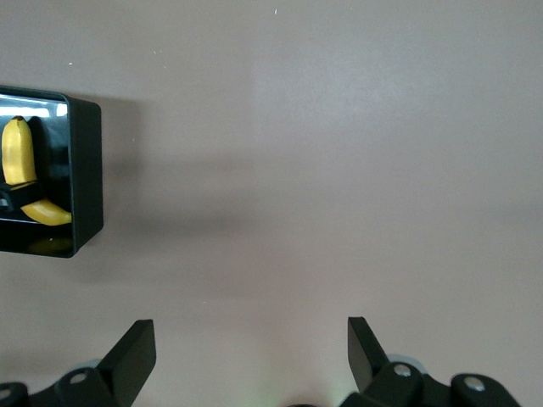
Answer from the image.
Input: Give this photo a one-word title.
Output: Fruit
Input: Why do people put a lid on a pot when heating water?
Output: A lid keeps the heat in, so the water boils sooner.
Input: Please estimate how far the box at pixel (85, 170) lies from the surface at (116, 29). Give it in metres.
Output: Roughly 0.224 m.
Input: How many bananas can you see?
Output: Just one
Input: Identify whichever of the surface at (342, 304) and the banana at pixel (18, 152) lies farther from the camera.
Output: The surface at (342, 304).
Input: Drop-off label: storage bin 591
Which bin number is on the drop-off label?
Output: Bin 591
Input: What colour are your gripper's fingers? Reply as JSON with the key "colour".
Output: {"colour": "black"}
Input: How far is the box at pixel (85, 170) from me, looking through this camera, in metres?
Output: Roughly 0.495 m.
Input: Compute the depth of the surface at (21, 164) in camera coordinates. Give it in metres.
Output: Roughly 0.513 m.
